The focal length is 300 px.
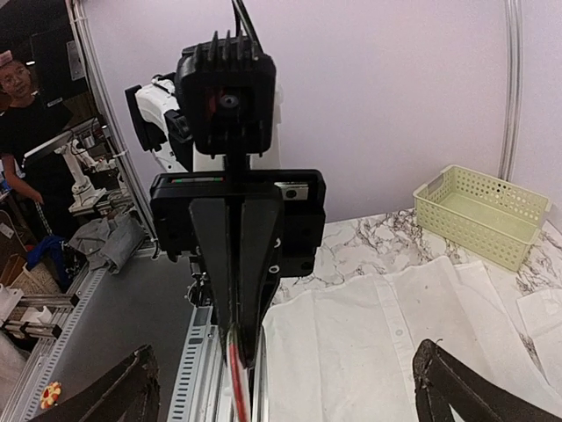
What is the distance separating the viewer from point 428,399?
7.9 cm

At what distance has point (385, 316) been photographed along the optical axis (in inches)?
18.31

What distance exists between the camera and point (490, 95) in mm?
600

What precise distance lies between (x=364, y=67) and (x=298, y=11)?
7.33 inches

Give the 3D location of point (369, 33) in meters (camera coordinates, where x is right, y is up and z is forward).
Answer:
(0.185, 0.373, 0.544)

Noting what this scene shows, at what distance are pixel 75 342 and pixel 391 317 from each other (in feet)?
2.241

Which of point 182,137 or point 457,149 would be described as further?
point 457,149

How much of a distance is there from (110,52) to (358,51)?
0.559 meters

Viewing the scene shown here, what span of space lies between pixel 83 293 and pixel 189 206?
2.548 feet

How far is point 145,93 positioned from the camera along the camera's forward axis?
1.275ft

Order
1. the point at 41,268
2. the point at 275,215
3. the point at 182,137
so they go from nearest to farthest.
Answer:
1. the point at 275,215
2. the point at 182,137
3. the point at 41,268

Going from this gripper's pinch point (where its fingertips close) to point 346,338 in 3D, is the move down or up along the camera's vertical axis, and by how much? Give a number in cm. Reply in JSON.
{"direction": "down", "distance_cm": 15.5}

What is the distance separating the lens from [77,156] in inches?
42.24

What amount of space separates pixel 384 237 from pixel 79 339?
75.2 cm

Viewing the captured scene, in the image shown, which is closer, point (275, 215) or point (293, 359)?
point (275, 215)

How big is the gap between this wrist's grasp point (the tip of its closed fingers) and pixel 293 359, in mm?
389

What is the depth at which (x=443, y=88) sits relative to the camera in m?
0.601

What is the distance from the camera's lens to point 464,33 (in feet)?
1.721

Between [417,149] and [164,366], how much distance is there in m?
0.740

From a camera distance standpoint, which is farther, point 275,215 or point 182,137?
point 182,137

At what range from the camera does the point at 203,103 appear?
0.108 metres

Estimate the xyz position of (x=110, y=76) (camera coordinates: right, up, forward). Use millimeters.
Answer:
(-402, 312, 574)

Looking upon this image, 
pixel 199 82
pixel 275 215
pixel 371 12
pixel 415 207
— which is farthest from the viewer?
pixel 415 207

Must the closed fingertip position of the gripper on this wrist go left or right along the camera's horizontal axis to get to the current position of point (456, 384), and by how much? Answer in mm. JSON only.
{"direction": "right", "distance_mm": 48}

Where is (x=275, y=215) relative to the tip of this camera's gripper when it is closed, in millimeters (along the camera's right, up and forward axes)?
(-5, 50, 52)

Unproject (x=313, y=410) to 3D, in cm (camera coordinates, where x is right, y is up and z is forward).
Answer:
(4.3, -28.1, 35.5)

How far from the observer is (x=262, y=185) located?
0.521ft
